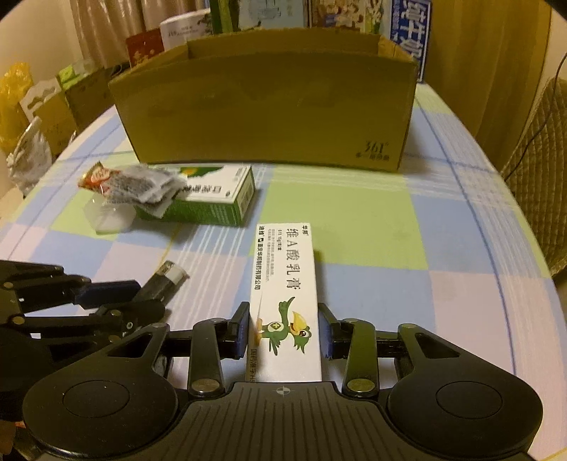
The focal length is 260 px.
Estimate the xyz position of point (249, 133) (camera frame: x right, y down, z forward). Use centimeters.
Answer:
(-3.5, -11.9, 26.3)

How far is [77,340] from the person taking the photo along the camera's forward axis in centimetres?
8.8

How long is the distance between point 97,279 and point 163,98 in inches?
7.79

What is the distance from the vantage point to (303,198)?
0.827 feet

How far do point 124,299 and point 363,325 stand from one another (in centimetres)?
16.6

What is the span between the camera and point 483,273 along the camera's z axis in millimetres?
182

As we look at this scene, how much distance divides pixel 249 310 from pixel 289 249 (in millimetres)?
44

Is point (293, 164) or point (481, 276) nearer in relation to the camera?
point (481, 276)

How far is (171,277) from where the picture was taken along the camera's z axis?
0.622 feet

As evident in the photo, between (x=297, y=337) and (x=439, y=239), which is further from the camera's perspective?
(x=439, y=239)

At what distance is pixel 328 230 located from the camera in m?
0.224

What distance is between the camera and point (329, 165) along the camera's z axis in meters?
0.284

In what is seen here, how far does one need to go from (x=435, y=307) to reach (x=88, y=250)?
325 mm

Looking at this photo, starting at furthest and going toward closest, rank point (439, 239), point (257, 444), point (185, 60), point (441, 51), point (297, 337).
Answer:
1. point (441, 51)
2. point (185, 60)
3. point (439, 239)
4. point (297, 337)
5. point (257, 444)

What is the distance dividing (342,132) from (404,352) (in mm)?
226

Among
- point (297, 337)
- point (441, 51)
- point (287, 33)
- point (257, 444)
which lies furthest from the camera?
point (441, 51)

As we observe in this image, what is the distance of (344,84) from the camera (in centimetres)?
20.3

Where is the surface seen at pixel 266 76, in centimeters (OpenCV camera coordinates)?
(-1.5, -15.5, 20.7)

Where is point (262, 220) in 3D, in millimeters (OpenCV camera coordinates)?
(-17, -23, 237)

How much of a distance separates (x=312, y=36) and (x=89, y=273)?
0.435m

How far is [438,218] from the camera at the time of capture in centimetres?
22.7

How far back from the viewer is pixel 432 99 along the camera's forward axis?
419 mm
